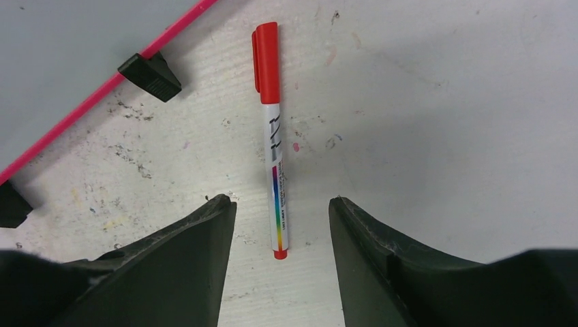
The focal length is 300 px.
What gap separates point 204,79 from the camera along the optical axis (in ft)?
0.564

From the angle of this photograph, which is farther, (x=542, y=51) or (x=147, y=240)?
(x=542, y=51)

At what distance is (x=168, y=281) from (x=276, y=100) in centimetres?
11.8

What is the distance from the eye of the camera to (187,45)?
0.167m

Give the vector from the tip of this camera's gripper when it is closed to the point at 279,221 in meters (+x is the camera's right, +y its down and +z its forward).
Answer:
(-0.001, 0.018, 0.037)

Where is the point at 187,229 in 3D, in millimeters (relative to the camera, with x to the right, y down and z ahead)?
(-31, 20, 91)

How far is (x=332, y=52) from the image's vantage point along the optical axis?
0.162 meters

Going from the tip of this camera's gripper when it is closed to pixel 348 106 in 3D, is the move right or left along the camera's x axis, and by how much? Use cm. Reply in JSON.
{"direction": "right", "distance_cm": 3.8}

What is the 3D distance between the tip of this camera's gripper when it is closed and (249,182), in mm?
44

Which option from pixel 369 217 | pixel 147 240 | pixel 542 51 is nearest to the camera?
pixel 147 240

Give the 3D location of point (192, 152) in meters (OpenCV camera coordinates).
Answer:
(-0.059, -0.007, 0.185)

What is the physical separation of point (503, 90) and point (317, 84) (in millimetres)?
102

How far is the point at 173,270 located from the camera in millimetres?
67

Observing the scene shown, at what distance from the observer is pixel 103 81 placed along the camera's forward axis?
0.580ft

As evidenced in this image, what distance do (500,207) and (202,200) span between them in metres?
0.186

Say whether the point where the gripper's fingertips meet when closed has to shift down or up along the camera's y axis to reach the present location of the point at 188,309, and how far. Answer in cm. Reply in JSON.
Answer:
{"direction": "down", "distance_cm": 2.1}

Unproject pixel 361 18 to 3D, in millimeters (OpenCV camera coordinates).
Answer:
(40, -77, 156)

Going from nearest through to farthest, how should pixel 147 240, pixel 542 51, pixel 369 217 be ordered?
1. pixel 147 240
2. pixel 369 217
3. pixel 542 51

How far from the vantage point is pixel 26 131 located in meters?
0.190

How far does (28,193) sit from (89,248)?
0.184ft

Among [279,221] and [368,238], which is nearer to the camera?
[368,238]

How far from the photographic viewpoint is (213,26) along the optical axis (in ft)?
0.536

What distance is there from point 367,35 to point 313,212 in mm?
109

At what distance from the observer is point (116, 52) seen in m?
0.171

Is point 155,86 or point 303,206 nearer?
point 155,86

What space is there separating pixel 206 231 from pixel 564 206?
20.8cm

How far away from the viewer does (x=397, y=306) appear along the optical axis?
6.1 centimetres
